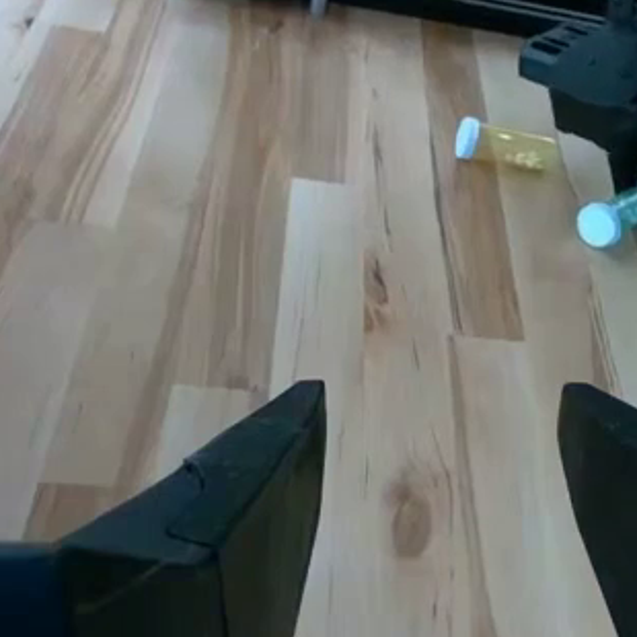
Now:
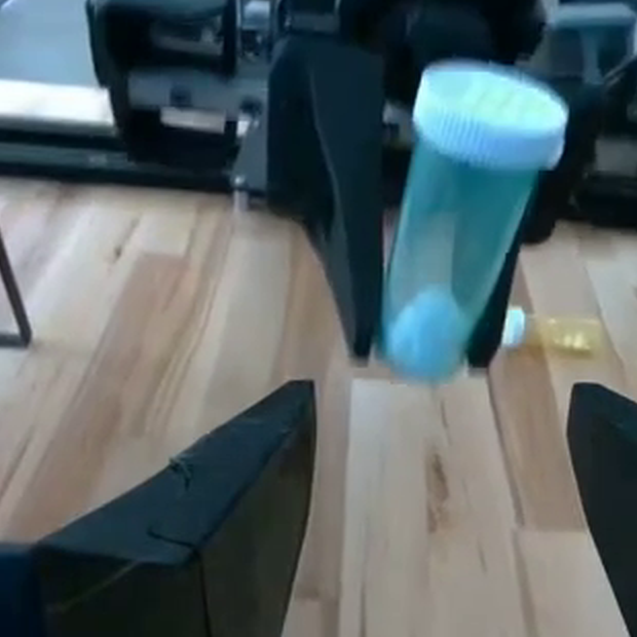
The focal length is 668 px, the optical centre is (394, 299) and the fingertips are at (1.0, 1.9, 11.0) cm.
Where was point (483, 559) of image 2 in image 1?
[418, 360]
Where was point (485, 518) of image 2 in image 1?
[423, 323]
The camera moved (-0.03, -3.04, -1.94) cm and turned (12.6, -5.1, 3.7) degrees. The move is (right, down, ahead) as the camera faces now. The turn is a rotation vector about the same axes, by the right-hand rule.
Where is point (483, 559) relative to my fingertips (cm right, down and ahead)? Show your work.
Match in image 1: (418, 360)
Lens distortion: small
Without the rotation = (418, 360) rotated by (-12.6, 5.1, -3.7) degrees = (490, 511)
Disparity in y = 511 − 559 = -48 px
Pixels from centre = 511 − 299 = 212 px
Depth = (focal length × move down − pixels from centre × move ahead) ÷ disparity = (668 × (-3.04) − 212 × (-1.94)) ÷ (-48) = (-2030.72 − (-411.28)) ÷ (-48) = -1619.44 ÷ (-48) = 33.7 cm
Right of the camera = (x − centre x) × depth ÷ focal length = (483 − 394) × 33.7 ÷ 668 = 4.5 cm
Down from the camera = (y − centre y) × depth ÷ focal length = (559 − 299) × 33.7 ÷ 668 = 13.1 cm
Offset = (right, down, depth) − fingertips = (4.5, 13.1, 33.7) − (1.0, 1.9, 11.0) = (3.5, 11.2, 22.7) cm
Between the fingers? no
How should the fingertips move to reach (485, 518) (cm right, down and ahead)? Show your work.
Match in image 1: (423, 323)
Lens distortion: small
Without the rotation = (423, 323) rotated by (-12.6, 5.1, -3.7) degrees = (492, 471)
Disparity in y = 471 − 518 = -47 px
Pixels from centre = 471 − 299 = 172 px
Depth = (focal length × move down − pixels from centre × move ahead) ÷ disparity = (668 × (-3.04) − 172 × (-1.94)) ÷ (-47) = (-2030.72 − (-333.68)) ÷ (-47) = -1697.04 ÷ (-47) = 36.1 cm
Right of the camera = (x − centre x) × depth ÷ focal length = (485 − 394) × 36.1 ÷ 668 = 4.9 cm
Down from the camera = (y − centre y) × depth ÷ focal length = (518 − 299) × 36.1 ÷ 668 = 11.8 cm
Offset = (right, down, depth) − fingertips = (4.9, 11.8, 36.1) − (1.0, 1.9, 11.0) = (3.9, 9.9, 25.1) cm
Between the fingers? no
